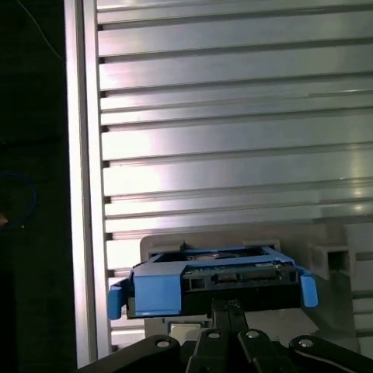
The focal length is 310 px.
Q1. How far is it from the surface at (362,221) over to the disk @ (213,278)?
(A) 0.16 m (B) 0.22 m
A1. (B) 0.22 m

Q2. How far is it from the surface at (124,146) over to the surface at (66,212)?
(A) 0.90 m (B) 0.28 m (C) 0.51 m
A2. (A) 0.90 m

Q3. How far is it from the surface at (90,32) over to the surface at (84,157)?
(A) 0.15 m (B) 0.03 m (C) 0.31 m (D) 0.07 m
A3. (A) 0.15 m

Q4. How far is it from the surface at (259,221) over to the surface at (35,58)?
(A) 0.61 m (B) 1.23 m
A4. (B) 1.23 m

Q5. For my depth test, please say which of the surface at (124,146) and the disk @ (213,278) is the farther object.
(A) the surface at (124,146) (B) the disk @ (213,278)
A5. (A) the surface at (124,146)

Q6. distance from camera to the surface at (35,58)?
(A) 0.58 m (B) 1.22 m
A6. (B) 1.22 m

Q7. Could you check which is nearer to the camera, the surface at (84,157) or the surface at (66,212)?
(A) the surface at (84,157) (B) the surface at (66,212)
A7. (A) the surface at (84,157)

Q8. Could you estimate how far the surface at (90,32) is from the camera?
(A) 0.21 m (B) 0.36 m
A8. (B) 0.36 m

